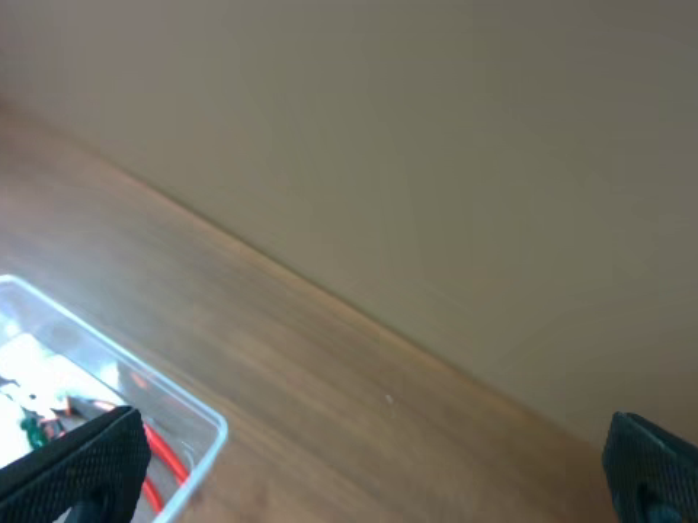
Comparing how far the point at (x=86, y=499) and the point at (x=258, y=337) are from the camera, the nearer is the point at (x=86, y=499).
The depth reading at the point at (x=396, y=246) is 24.9 in.
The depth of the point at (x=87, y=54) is 28.0 in.
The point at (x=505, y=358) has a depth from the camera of 25.6 in.
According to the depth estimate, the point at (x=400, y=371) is 27.3 in from the camera.
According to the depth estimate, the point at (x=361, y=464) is 23.1 in from the camera.
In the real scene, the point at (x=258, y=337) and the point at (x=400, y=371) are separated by 8.3 in, point to point.
